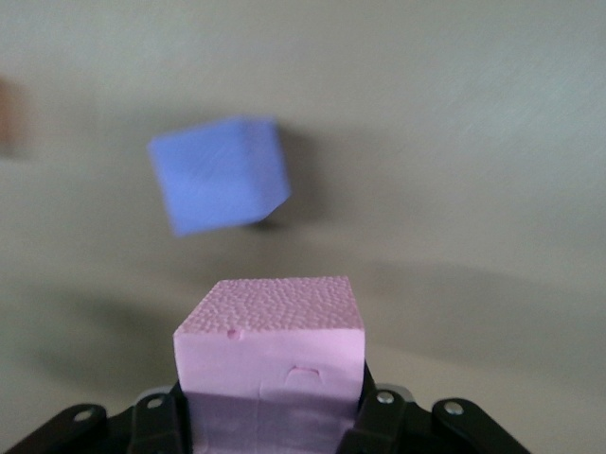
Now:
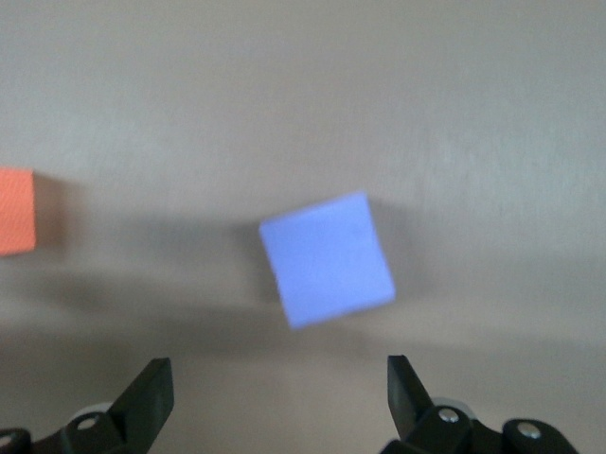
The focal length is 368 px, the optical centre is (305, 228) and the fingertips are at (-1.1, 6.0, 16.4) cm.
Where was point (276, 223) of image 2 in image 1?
[169, 140]
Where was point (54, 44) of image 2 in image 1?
out of view
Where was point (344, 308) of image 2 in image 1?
[221, 223]
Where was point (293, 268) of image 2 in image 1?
[179, 181]
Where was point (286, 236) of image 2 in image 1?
[177, 152]
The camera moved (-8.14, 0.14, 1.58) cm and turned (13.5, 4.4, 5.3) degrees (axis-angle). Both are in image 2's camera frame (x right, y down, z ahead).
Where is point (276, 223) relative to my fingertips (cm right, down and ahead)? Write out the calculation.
Same point in image 1: (169, 140)
Lens distortion: small
Without the rotation = (169, 140) rotated by (-13.5, -4.4, -5.3) degrees = (136, 241)
Shift in x = 136 - 276 = -140 px
Pixels from centre = 136 - 305 = -169 px
Depth = (focal length × move right - pixels from centre × move ahead) / shift = (368 × (-8.14) - (-169) × 1.58) / (-140) = (-2995.52 - (-267.02)) / (-140) = -2728.5 / (-140) = 19.5 cm
Right of the camera = (x - centre x) × depth / focal length = (276 - 305) × 19.5 / 368 = -1.5 cm
Down from the camera = (y - centre y) × depth / focal length = (223 - 228) × 19.5 / 368 = -0.3 cm
From the fingertips = (right, down, depth) - fingertips = (-1.5, -0.3, 19.5) - (-1.1, 6.0, 16.4) = (-0.4, -6.3, 3.1) cm
Between the fingers? no
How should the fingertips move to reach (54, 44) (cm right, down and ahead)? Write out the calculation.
Same point in image 1: out of view, so can't triangulate
Depth by eye ≈ 25.4 cm
Right of the camera ≈ -17.6 cm
Down from the camera ≈ -12.9 cm
From the fingertips = (right, down, depth) - fingertips = (-17.6, -12.9, 25.4) - (-1.1, 6.0, 16.4) = (-16.5, -18.9, 9.0) cm
Between the fingers? no
